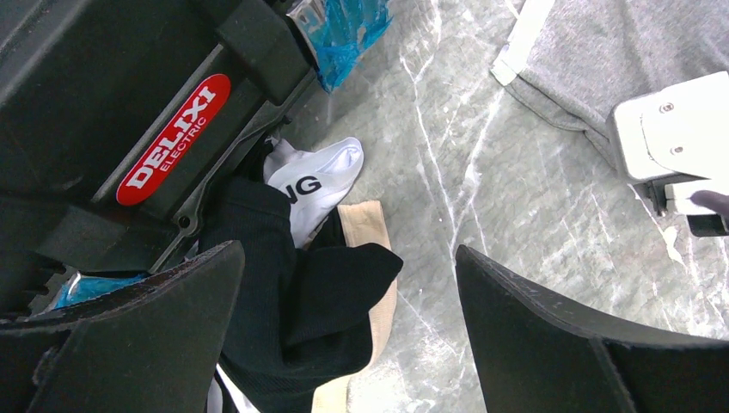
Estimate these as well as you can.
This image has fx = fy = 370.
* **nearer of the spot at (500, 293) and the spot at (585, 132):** the spot at (500, 293)
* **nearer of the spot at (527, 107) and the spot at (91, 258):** the spot at (91, 258)
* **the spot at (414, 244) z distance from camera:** 31.6 centimetres
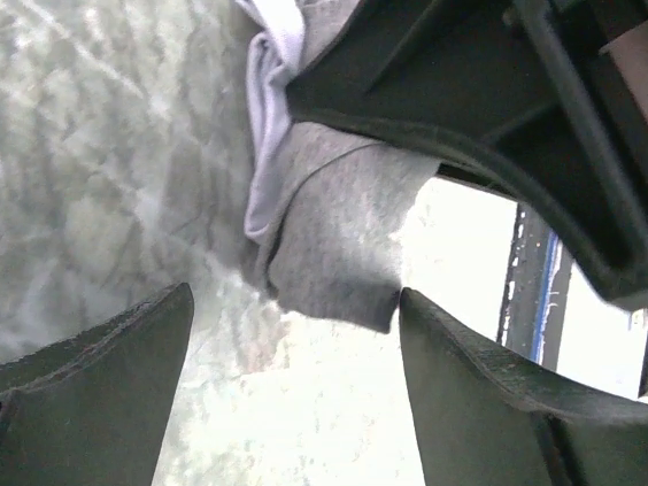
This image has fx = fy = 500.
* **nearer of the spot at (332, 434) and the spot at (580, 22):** the spot at (580, 22)
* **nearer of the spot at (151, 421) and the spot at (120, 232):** the spot at (151, 421)
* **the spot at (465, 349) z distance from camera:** 9.4 centimetres
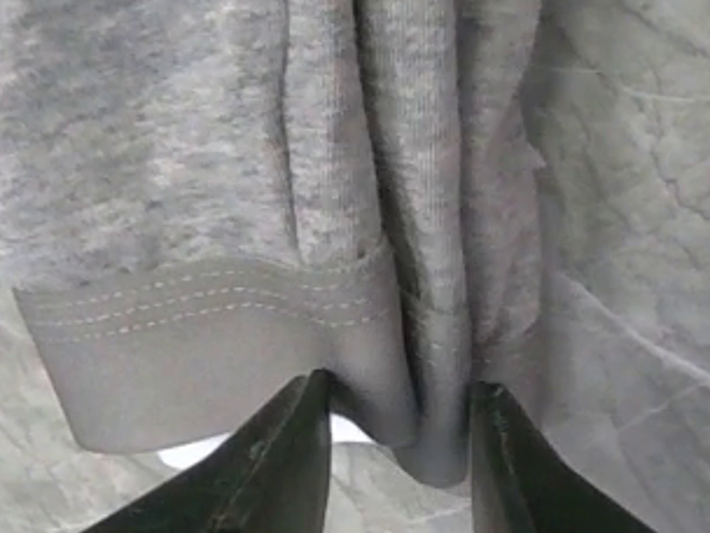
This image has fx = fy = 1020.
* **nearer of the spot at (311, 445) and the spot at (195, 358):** the spot at (311, 445)
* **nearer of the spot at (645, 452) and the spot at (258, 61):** the spot at (258, 61)
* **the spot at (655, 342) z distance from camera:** 15.9 centimetres
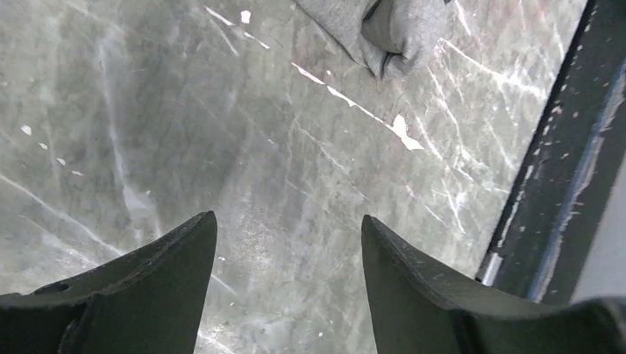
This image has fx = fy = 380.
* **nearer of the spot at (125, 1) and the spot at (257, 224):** the spot at (125, 1)
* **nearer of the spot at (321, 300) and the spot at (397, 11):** the spot at (397, 11)
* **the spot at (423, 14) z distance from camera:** 21.7 centimetres
